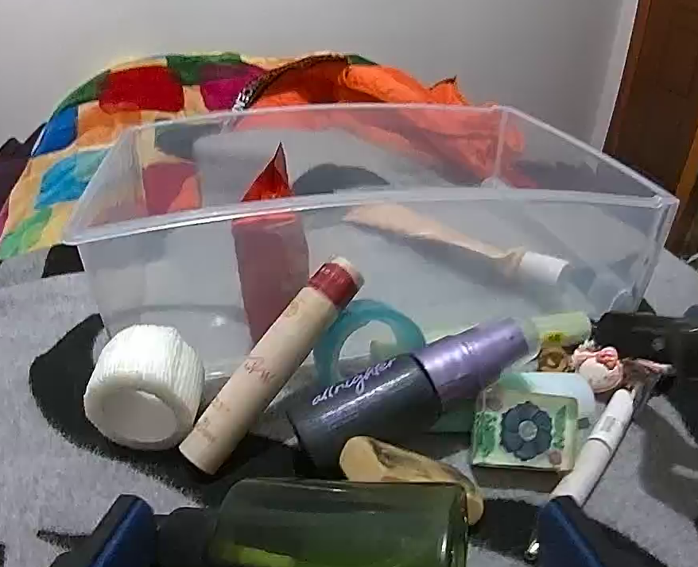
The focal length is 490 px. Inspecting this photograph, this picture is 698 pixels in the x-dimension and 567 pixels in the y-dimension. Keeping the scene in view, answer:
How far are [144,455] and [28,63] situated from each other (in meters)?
1.741

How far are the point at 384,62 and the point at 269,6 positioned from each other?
1.648 ft

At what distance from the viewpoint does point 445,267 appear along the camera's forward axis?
186 millimetres

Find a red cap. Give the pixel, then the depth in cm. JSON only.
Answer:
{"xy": [334, 281], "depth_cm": 16.0}

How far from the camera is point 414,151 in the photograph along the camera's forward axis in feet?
1.053

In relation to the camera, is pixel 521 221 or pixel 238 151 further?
pixel 238 151

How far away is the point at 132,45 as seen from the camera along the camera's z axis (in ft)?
4.653

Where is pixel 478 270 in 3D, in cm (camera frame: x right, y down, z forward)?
(5.2, -0.6, 19.1)

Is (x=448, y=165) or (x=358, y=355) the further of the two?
(x=448, y=165)

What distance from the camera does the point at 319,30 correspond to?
162.5 centimetres

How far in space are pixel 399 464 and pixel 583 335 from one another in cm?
13.1

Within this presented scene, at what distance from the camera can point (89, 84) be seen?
750 mm

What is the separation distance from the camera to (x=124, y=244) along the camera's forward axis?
14.5cm

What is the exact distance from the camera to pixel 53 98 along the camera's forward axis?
1396 millimetres

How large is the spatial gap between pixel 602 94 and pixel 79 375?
2649 mm

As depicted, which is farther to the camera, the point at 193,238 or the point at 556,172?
the point at 556,172

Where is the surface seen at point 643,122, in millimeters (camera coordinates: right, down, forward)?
(1383, -827, 1944)

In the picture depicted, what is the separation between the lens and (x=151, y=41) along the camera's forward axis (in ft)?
4.717
